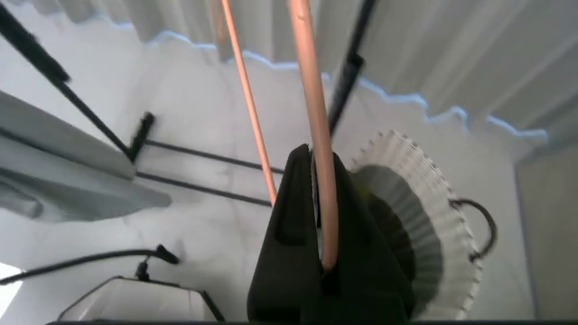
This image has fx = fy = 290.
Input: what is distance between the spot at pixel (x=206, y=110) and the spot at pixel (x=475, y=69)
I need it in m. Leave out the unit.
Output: 1.087
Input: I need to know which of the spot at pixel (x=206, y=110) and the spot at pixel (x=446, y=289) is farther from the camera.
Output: spot at pixel (x=206, y=110)
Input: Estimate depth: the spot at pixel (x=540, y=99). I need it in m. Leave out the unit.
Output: 1.139
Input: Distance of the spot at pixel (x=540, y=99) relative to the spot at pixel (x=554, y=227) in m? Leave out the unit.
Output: 0.495
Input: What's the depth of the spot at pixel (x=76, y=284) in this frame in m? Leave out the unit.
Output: 0.965
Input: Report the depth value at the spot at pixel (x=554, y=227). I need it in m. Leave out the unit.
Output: 1.047
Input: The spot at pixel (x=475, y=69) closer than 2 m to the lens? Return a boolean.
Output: true
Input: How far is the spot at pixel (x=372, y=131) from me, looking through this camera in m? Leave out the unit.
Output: 1.288
